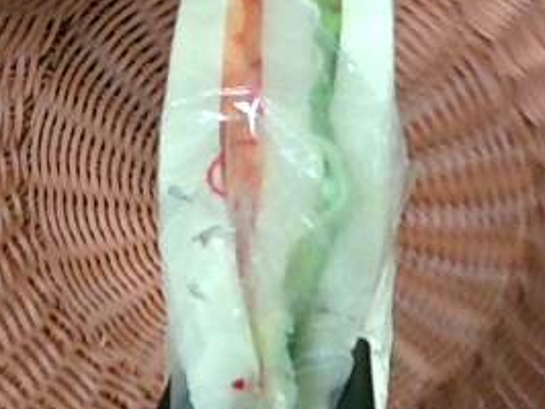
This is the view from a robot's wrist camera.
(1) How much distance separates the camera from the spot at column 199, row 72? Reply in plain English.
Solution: It's about 13.7 centimeters away.
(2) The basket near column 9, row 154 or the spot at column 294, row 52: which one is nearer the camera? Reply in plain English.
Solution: Pretty sure it's the spot at column 294, row 52.
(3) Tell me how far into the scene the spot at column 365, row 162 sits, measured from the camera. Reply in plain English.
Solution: 13.5 centimeters from the camera.
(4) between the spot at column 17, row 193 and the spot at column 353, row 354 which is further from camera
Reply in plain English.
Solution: Looks like the spot at column 17, row 193.
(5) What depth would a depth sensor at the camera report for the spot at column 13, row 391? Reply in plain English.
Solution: Estimated at 35.1 centimeters.
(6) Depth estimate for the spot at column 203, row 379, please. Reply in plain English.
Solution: 13.1 centimeters, roughly.
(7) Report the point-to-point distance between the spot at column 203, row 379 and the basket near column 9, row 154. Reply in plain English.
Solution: ~24.7 centimeters
